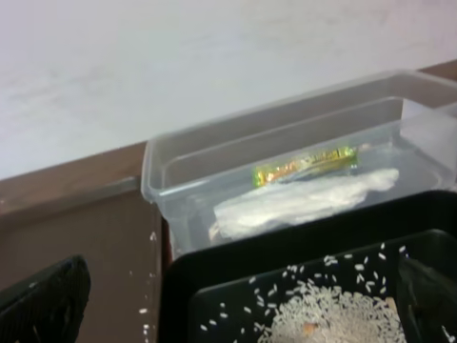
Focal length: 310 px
the black tray near x=454, y=237 separation from fingertips = 27 cm.
